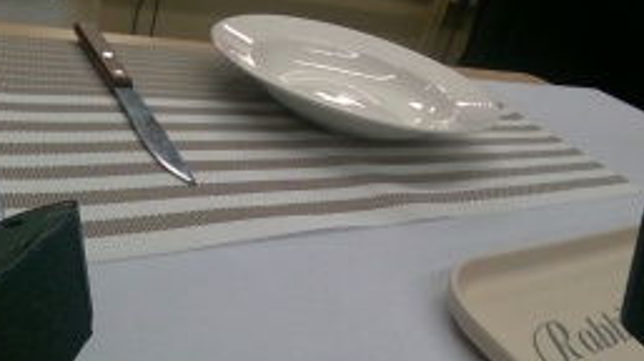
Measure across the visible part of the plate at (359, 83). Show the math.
True size ≈ 19.2 cm
Edge pixels: (220, 49), (497, 118)
Size in the image = √((497 - 220)² + (118 - 49)²) = 285 px
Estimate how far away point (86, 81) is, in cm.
33.6
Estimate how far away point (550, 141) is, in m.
0.480
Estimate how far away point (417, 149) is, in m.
0.381
